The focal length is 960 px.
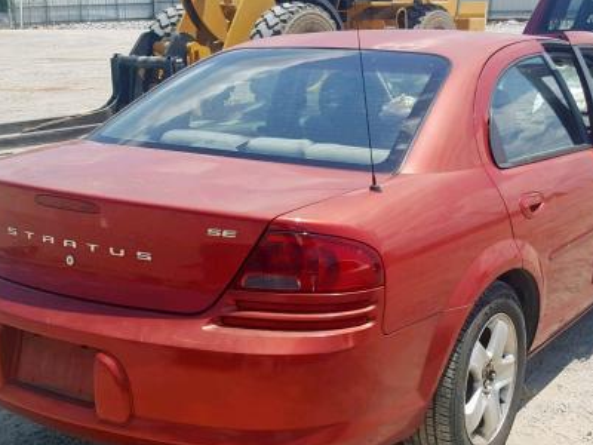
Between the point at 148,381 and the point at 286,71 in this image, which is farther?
the point at 286,71

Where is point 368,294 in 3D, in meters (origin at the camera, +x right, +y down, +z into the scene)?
(0.21, 0.21, 2.75)

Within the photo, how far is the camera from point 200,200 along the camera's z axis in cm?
286

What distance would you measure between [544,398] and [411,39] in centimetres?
167

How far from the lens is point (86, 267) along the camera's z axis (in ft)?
9.61

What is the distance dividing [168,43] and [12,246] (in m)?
8.82

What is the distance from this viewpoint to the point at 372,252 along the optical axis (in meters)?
2.76

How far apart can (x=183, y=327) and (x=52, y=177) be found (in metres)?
0.77

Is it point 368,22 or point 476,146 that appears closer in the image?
point 476,146

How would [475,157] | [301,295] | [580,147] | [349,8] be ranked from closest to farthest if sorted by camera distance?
1. [301,295]
2. [475,157]
3. [580,147]
4. [349,8]

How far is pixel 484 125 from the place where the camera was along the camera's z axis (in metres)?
3.50

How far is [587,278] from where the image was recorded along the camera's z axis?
422 cm

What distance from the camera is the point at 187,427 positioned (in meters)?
2.76

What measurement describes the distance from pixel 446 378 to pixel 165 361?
983 millimetres

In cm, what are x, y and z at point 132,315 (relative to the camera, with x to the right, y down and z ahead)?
(-48, 27, 284)

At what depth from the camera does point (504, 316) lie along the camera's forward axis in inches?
137

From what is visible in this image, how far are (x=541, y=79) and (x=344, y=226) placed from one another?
5.88ft

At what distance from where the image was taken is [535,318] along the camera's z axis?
3.76 metres

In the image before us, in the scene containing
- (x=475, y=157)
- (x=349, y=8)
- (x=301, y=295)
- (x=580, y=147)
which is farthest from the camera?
(x=349, y=8)

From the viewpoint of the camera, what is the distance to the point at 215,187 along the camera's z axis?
2.98 meters

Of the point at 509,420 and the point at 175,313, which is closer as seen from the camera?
the point at 175,313

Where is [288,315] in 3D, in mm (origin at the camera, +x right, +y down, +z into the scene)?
(-23, 263, 2709)

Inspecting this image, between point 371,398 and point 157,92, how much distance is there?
1.96 meters
